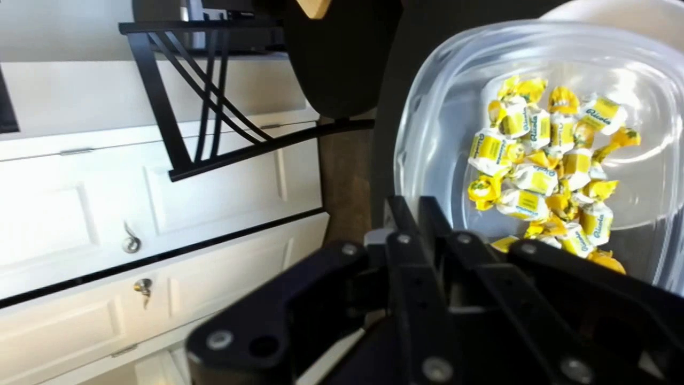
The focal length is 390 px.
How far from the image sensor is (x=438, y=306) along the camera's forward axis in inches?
3.53

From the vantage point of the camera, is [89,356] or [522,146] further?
[89,356]

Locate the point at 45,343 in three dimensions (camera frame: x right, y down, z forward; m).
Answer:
(-1.101, 0.551, 1.448)

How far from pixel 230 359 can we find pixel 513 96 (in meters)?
0.188

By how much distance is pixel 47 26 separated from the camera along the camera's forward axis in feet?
4.389

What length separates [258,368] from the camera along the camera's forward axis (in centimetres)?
8.6

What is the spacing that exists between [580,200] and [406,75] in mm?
343

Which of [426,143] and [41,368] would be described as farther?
[41,368]

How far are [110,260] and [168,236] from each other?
214mm

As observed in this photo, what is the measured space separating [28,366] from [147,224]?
0.664 metres

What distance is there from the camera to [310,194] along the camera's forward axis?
77.09 inches

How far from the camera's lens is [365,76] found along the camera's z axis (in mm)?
981

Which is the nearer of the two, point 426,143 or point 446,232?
point 446,232

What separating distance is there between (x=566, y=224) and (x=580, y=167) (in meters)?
0.032

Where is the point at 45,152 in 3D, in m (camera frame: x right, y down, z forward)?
(-0.945, -0.130, 1.244)

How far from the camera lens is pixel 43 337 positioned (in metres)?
1.432

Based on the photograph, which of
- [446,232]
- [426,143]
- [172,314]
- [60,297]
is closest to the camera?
[446,232]

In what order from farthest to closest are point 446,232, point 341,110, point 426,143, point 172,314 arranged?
1. point 172,314
2. point 341,110
3. point 426,143
4. point 446,232

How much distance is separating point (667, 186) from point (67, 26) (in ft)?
5.659

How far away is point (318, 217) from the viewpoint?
2034 millimetres

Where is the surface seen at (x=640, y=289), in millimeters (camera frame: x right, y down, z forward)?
(78, 25, 103)

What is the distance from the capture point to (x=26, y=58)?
4.338ft

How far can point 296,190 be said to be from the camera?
1903 mm
